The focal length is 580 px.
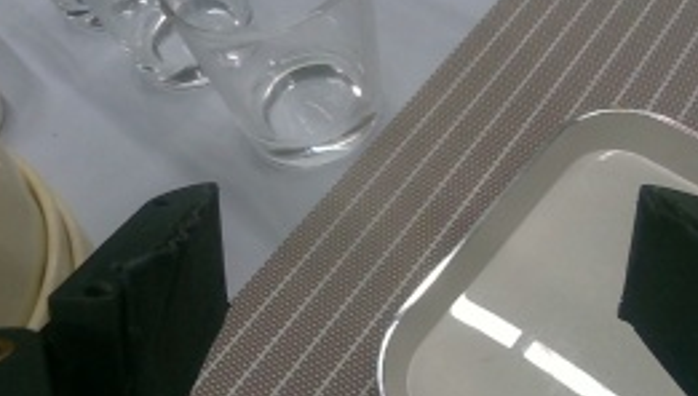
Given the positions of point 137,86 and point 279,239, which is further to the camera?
point 137,86

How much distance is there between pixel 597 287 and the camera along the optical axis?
0.204 metres

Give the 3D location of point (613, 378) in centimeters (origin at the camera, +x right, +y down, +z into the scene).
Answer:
(8.7, 5.9, 18.9)

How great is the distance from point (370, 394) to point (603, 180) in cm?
12.1

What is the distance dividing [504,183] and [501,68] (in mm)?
61

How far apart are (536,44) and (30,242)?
220 mm

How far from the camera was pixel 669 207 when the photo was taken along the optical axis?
0.285 feet

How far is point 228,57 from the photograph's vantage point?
0.623ft

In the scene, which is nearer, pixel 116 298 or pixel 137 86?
pixel 116 298

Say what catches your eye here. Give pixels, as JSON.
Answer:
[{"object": "tray", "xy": [664, 391]}]

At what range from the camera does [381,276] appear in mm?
222

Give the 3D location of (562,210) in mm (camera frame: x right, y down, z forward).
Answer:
(82, 5, 220)

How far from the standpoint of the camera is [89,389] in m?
0.069

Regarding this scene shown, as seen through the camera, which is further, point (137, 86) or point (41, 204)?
point (137, 86)

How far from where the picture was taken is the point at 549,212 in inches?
8.70

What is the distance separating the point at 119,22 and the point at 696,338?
248mm

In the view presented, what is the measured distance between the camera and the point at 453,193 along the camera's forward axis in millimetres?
234

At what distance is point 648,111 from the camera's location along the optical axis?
0.238 meters
